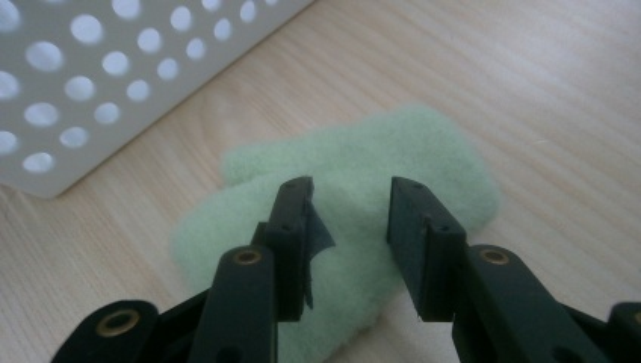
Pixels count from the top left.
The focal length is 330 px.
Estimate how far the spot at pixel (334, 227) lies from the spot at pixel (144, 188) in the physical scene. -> 8.9 centimeters
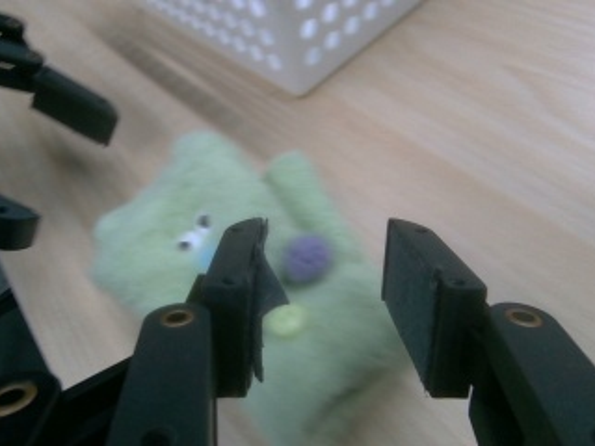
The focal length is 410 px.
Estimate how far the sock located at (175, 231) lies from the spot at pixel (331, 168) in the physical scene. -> 8.9 centimeters
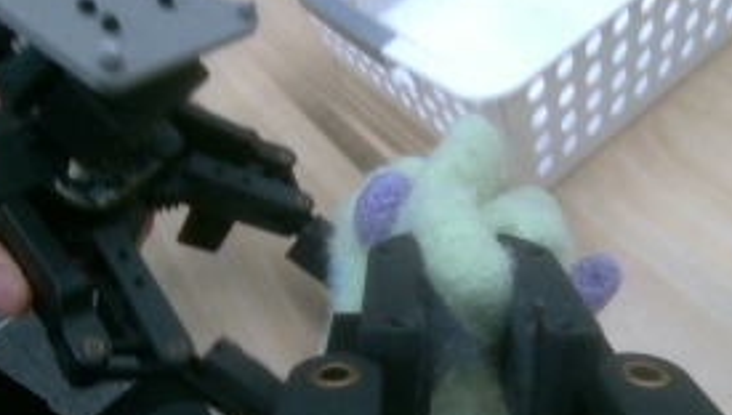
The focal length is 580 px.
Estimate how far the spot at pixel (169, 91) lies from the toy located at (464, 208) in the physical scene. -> 12.2 centimeters
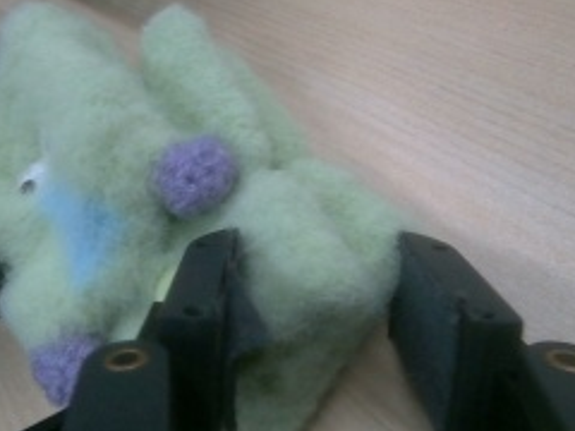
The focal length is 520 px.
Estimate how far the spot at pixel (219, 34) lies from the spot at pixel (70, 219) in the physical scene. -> 9.4 centimeters
